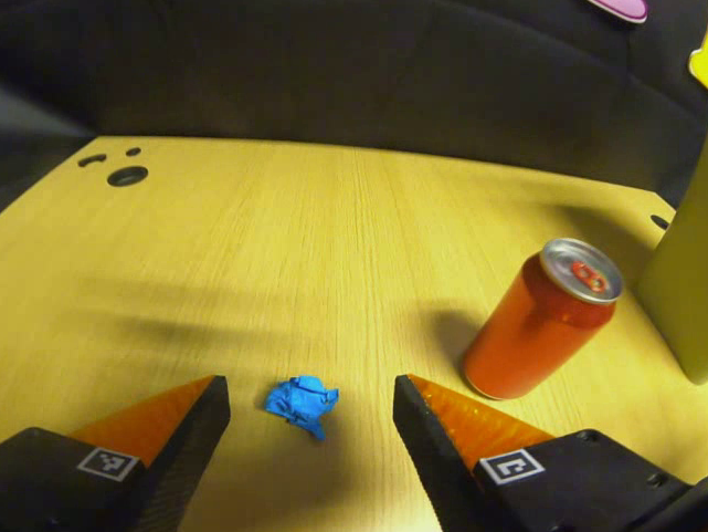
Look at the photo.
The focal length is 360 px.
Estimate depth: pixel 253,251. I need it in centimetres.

Around 29.1 centimetres.

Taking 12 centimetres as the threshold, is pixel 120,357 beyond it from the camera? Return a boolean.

True

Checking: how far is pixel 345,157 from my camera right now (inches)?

It's roughly 17.8 inches from the lens.

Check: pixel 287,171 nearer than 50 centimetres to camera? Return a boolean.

True

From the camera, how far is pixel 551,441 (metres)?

Maybe 0.083 metres.

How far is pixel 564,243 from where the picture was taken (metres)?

0.176 metres.

